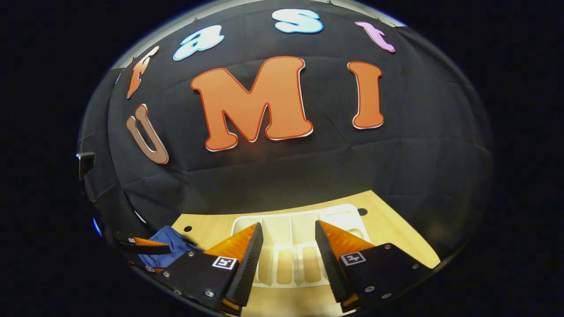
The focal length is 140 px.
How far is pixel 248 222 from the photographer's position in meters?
0.38

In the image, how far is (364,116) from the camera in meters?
0.40

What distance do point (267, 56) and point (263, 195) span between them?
0.57 metres

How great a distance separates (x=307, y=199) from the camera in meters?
0.59

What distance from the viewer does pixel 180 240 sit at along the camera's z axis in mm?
346

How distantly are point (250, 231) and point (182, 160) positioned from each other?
1.605ft

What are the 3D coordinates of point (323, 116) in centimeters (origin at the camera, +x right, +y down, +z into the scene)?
(12.1, -15.6, 39.8)

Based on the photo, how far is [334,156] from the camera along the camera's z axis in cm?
47.7

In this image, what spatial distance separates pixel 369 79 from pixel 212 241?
921 millimetres

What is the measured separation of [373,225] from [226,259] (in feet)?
1.79

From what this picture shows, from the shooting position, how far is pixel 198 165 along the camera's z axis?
469 millimetres

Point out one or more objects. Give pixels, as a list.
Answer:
- bookshelf (290, 260)
- schoolbag (170, 244)

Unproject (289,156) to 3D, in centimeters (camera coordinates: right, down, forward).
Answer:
(2.0, -2.1, 47.1)

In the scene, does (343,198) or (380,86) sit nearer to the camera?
(380,86)

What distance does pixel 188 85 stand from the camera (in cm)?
31.4

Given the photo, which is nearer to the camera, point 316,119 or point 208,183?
point 316,119

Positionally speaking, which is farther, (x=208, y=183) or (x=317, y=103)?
(x=208, y=183)

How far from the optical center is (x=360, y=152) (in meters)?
0.47
